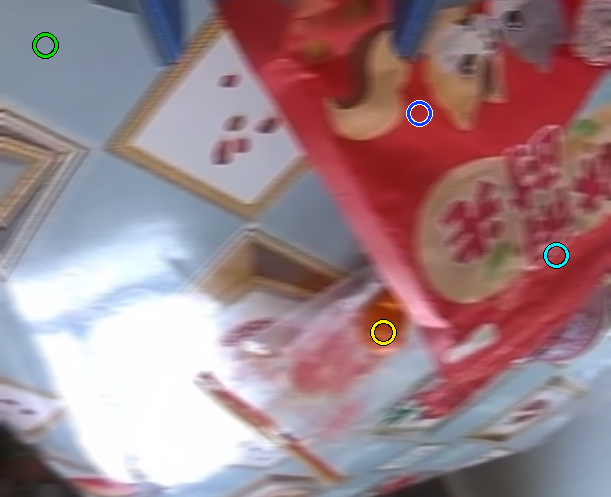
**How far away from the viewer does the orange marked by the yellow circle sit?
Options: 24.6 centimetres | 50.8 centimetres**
24.6 centimetres

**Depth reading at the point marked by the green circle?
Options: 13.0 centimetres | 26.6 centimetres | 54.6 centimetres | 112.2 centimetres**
13.0 centimetres

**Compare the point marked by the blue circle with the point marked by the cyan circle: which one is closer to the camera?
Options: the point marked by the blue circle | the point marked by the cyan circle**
the point marked by the blue circle

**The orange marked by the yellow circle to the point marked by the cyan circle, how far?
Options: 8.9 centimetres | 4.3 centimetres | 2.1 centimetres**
8.9 centimetres

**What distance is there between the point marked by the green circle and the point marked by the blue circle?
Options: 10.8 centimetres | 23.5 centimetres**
10.8 centimetres

